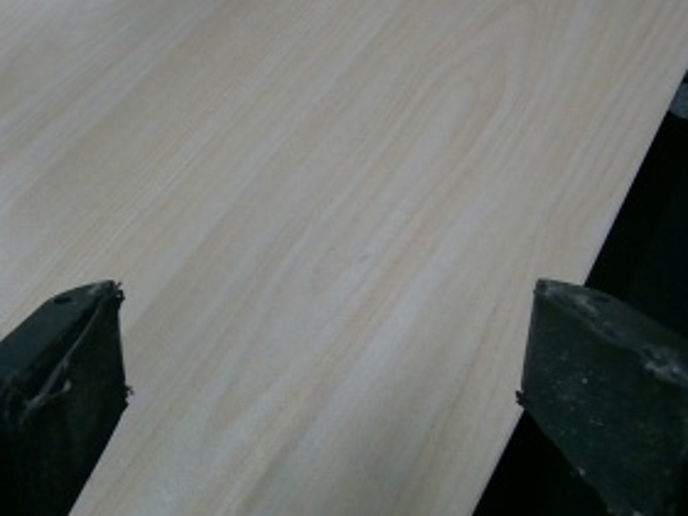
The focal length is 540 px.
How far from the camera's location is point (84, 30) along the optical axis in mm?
253

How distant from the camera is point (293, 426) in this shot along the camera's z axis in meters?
0.143

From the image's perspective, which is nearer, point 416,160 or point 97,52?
point 416,160

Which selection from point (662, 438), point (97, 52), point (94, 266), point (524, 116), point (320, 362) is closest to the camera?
point (662, 438)

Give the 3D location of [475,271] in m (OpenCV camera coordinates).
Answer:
(0.039, 0.004, 0.165)

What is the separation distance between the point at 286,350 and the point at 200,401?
2.9 cm

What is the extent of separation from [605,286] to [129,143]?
0.577 ft

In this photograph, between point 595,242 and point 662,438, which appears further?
point 595,242

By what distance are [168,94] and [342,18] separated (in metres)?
0.083

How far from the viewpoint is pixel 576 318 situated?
8.6 centimetres

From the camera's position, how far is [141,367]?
0.155 metres

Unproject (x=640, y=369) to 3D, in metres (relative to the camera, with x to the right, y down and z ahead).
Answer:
(0.038, 0.015, 0.074)

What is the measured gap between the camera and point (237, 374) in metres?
0.152

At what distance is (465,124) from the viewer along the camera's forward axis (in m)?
0.198

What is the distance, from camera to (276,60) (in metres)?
0.226

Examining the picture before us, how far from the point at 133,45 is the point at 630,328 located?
240mm

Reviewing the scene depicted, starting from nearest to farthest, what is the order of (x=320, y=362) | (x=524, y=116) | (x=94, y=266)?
1. (x=320, y=362)
2. (x=94, y=266)
3. (x=524, y=116)

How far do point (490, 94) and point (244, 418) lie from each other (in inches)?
5.70

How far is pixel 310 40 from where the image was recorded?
23.2 cm

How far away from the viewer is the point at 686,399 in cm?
6.7

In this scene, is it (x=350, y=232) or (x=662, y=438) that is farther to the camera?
(x=350, y=232)

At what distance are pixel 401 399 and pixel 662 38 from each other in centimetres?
17.0

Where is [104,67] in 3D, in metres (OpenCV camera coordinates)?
(-0.110, -0.088, 0.236)
